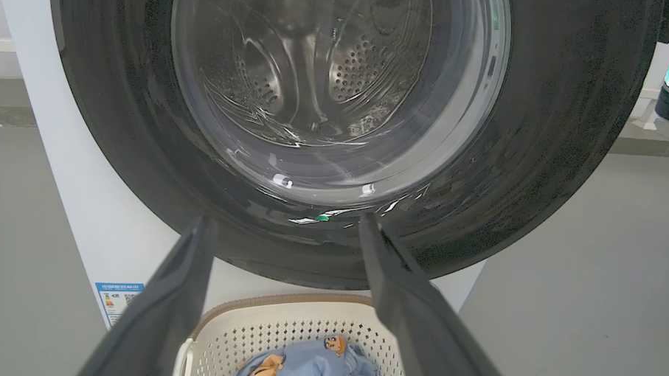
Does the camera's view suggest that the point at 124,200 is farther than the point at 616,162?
No

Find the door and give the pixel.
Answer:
[566,88]

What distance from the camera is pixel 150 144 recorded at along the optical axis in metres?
0.34

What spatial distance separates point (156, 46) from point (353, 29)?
201 millimetres

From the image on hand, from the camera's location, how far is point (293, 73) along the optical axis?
39.8cm

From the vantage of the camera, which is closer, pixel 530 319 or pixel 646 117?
pixel 530 319

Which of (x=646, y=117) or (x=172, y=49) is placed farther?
(x=646, y=117)

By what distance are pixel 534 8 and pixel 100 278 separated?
58.2 centimetres

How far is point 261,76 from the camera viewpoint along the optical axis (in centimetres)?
39.1

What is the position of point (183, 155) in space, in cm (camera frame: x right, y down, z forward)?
(-15.9, -3.3, 36.3)

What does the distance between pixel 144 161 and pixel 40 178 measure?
0.70 m

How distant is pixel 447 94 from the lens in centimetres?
40.4

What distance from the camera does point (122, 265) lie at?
0.46 metres

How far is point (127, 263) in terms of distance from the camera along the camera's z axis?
455 millimetres

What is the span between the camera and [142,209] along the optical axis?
40.9 cm

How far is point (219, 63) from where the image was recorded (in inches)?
14.22

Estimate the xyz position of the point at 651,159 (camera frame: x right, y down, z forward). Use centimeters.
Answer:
(112.8, -10.3, 136.0)

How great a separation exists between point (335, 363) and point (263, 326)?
0.362 feet
